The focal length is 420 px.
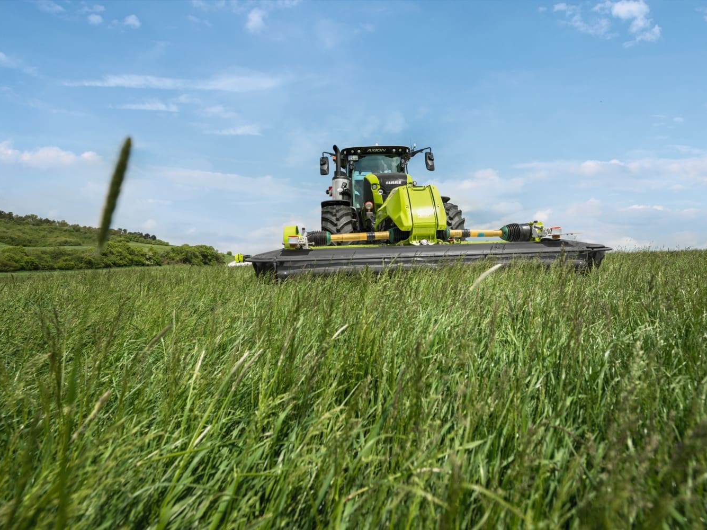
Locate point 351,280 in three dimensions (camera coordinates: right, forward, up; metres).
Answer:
(-0.02, 3.44, -0.13)

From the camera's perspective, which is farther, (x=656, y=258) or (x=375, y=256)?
(x=656, y=258)

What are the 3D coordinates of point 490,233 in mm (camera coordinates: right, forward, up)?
(2434, 7493, 563)

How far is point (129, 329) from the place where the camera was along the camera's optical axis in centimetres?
231

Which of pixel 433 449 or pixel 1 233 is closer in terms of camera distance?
pixel 433 449

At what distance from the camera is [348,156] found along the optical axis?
9.60 metres

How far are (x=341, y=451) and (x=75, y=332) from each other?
2.09 metres

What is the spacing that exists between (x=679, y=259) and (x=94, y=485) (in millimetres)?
7975

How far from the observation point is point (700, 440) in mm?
526

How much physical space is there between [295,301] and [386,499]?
1.64 m

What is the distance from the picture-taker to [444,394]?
1.27 metres

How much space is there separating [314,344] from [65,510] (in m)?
1.04

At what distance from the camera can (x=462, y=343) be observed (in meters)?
1.15

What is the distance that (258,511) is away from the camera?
94 centimetres

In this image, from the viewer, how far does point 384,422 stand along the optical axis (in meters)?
1.18

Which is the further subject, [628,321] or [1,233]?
[1,233]

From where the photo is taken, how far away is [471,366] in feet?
4.15

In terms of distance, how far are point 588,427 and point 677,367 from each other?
22.5 inches

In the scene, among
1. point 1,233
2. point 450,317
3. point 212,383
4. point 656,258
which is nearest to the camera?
point 212,383

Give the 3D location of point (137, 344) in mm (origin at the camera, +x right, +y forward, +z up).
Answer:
(-1102, 2156, -407)

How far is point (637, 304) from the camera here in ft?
7.81

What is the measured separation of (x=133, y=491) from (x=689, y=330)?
2116mm

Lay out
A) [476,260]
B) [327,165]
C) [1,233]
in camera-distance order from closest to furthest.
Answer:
[476,260], [327,165], [1,233]
